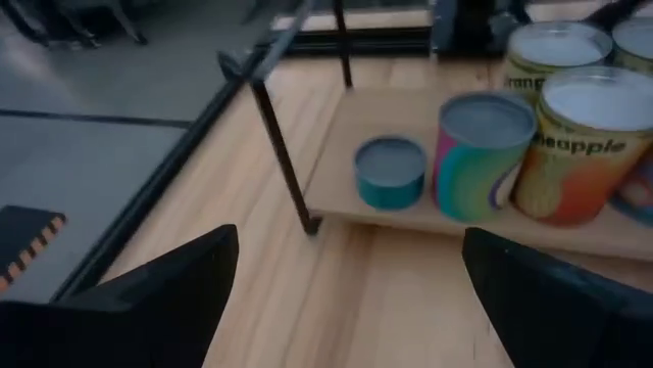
Aligning the fingers with the can at (595, 105), as seen in the wrist camera, takes a vertical move of 0.034 m up.
